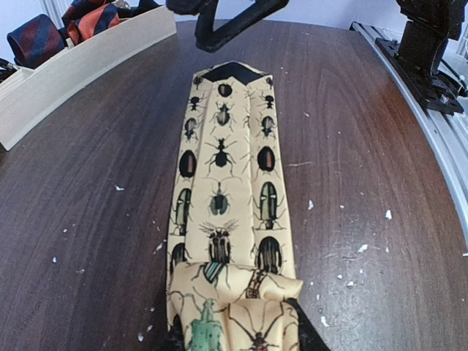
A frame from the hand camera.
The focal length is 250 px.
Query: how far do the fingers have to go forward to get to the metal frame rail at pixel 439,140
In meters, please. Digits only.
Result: 0.120
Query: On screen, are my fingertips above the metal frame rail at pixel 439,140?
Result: no
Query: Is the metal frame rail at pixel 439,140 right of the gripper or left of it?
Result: right
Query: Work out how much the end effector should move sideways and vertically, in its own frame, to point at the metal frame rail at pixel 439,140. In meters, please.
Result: 0.189 to the right, 0.049 up
